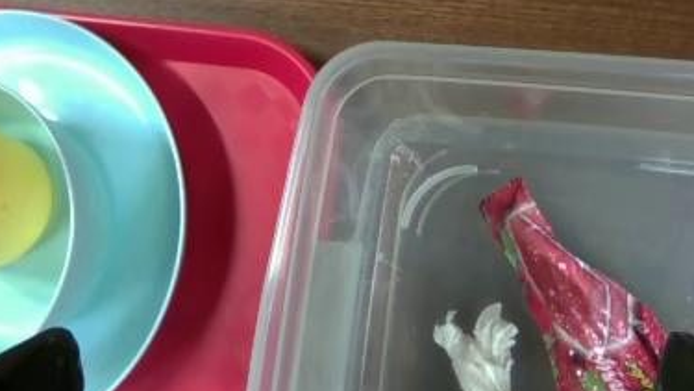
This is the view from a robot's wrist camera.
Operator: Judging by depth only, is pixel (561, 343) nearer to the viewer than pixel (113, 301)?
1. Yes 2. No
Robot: 1.
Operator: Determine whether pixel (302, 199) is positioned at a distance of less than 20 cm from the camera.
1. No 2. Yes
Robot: 2.
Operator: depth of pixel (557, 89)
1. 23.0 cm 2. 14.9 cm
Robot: 2.
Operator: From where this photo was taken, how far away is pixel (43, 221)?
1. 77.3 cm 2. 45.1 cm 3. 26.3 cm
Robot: 3.
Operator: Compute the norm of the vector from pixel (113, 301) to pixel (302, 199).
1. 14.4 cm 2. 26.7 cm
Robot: 1.
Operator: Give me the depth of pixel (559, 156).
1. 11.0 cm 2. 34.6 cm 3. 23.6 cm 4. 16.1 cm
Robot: 3.
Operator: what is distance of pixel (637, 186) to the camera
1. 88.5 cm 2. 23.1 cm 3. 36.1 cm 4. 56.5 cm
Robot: 2.
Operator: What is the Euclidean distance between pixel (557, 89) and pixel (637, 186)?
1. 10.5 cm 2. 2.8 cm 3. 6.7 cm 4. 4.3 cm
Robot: 1.
